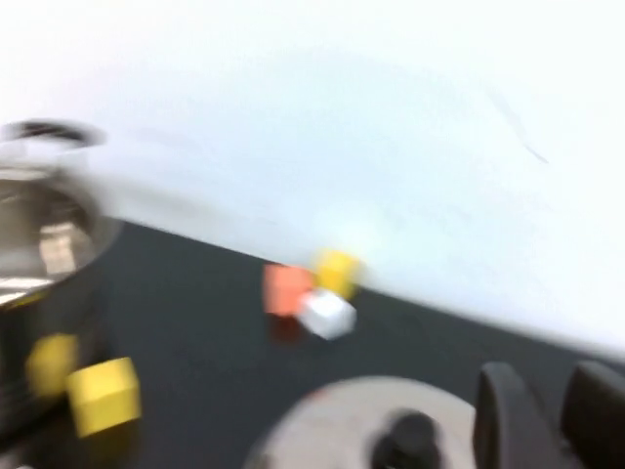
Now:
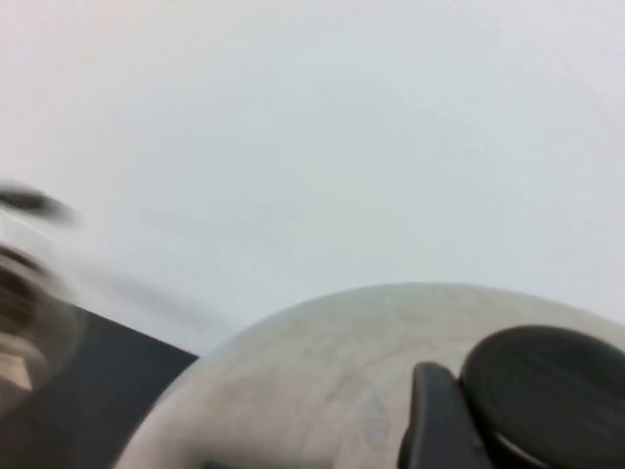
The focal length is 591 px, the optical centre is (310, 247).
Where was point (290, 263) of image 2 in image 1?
[239, 159]
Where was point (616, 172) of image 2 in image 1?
[452, 85]
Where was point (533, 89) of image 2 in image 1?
[397, 31]
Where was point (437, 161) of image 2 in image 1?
[339, 81]
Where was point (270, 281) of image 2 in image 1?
[224, 174]
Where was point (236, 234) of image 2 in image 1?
[194, 140]
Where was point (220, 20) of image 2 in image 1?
out of view
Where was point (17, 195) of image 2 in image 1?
[20, 126]
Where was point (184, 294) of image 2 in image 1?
[155, 188]
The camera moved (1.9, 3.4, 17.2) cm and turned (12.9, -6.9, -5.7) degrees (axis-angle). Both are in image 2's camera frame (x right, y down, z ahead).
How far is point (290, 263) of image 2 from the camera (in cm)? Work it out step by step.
In image 1: (239, 159)
Lens distortion: small
Corrected for the turn = (239, 159) rotated by (-12.9, 6.9, 5.7) degrees = (313, 290)
Disparity in y = 290 − 263 = 27 px
Pixels from centre = 290 − 247 = 43 px
Depth = (focal length × move down − pixels from centre × move ahead) ÷ disparity = (591 × 3.4 − 43 × 17.2) ÷ 27 = (2009.4 − 739.6) ÷ 27 = 1269.8 ÷ 27 = 47.0 cm
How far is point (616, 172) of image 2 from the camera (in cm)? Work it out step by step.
In image 1: (452, 85)
Lens distortion: small
Corrected for the turn = (452, 85) rotated by (-12.9, 6.9, 5.7) degrees = (533, 237)
Disparity in x = 533 − 616 = -83 px
Pixels from centre = 533 − 310 = 223 px
Depth = (focal length × move right − pixels from centre × move ahead) ÷ disparity = (591 × 1.9 − 223 × 17.2) ÷ (-83) = (1122.9 − 3835.6) ÷ (-83) = -2712.7 ÷ (-83) = 32.7 cm
